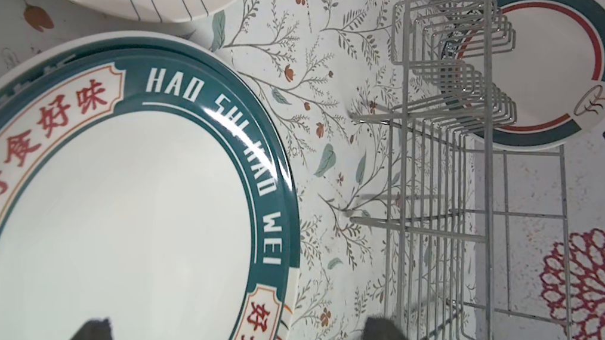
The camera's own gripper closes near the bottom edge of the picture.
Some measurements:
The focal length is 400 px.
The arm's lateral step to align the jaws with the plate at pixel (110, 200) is 0.06 m to the left.
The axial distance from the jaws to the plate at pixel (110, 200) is 0.08 m.
